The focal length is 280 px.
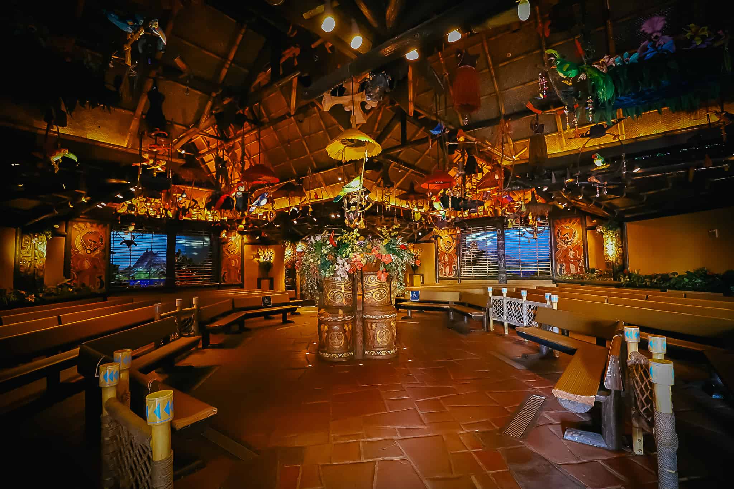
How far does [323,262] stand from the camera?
191 inches

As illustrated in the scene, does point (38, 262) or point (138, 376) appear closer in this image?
point (138, 376)

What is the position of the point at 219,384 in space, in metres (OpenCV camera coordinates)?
(-2.04, 1.94, 3.93)

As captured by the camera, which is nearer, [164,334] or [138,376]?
[138,376]

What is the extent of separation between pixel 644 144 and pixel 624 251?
493cm

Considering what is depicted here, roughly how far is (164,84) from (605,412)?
8230 mm

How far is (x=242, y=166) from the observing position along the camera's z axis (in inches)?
245

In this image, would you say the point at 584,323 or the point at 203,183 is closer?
the point at 584,323

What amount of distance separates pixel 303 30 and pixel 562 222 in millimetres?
11010

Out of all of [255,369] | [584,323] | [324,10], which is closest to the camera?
[324,10]

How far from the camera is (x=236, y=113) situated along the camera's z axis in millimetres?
5668

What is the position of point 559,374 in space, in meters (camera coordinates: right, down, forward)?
(2.80, 1.88, 4.11)

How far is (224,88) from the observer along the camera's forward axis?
5457mm

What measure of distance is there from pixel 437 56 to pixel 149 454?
6.81 metres

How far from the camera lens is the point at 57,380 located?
10.5 feet

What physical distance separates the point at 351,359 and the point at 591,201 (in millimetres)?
8281

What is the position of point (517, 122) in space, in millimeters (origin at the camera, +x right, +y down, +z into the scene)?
(3901, -3155, 7348)

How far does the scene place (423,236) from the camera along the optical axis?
1199 cm

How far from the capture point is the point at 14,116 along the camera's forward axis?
4254mm

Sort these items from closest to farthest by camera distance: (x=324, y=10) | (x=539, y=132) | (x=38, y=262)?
(x=324, y=10)
(x=539, y=132)
(x=38, y=262)

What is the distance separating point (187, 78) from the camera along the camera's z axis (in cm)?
488

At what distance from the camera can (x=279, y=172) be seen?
10094mm

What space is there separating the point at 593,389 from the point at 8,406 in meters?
5.88
